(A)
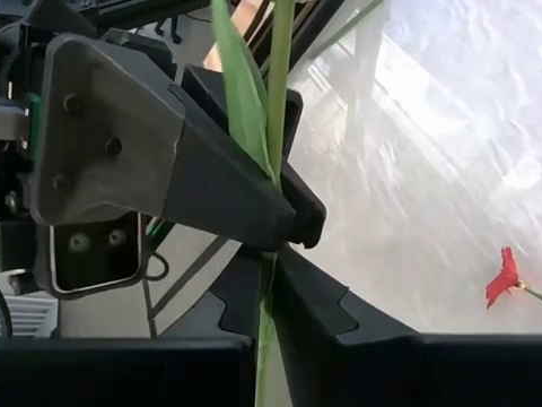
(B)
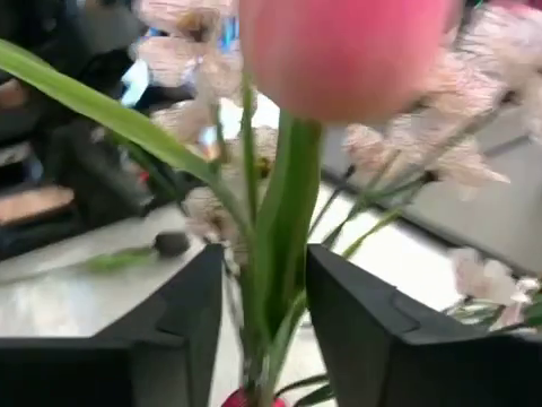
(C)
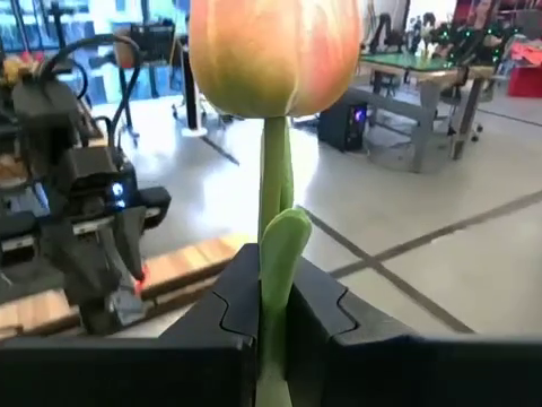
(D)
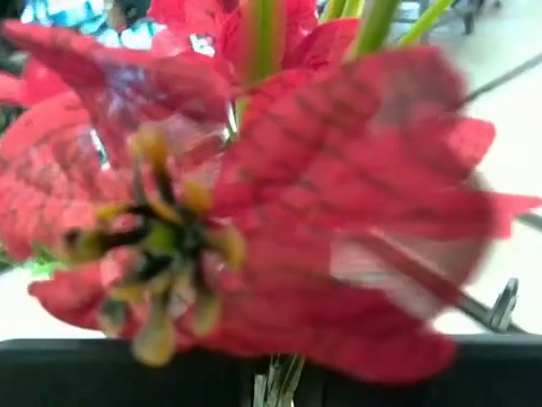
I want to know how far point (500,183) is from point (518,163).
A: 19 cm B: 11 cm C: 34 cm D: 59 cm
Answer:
A: 19 cm
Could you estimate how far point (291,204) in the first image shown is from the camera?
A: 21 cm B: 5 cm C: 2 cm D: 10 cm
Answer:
D: 10 cm
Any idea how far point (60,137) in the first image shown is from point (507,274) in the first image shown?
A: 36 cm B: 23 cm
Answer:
B: 23 cm
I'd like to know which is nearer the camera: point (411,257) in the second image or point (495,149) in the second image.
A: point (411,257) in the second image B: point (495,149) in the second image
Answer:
A: point (411,257) in the second image
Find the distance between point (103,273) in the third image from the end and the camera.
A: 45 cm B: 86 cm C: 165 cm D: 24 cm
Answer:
A: 45 cm
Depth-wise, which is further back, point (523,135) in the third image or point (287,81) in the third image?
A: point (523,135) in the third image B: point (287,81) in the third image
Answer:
A: point (523,135) in the third image
